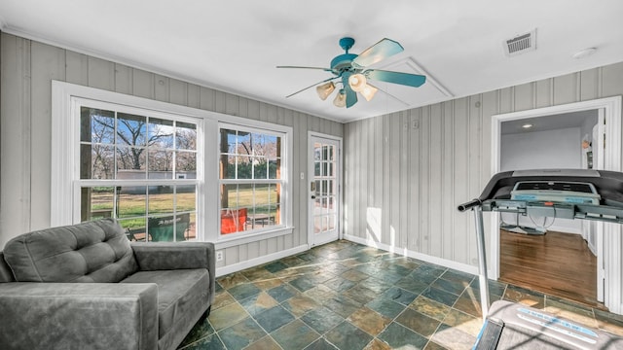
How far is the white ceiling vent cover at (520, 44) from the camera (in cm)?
204.6
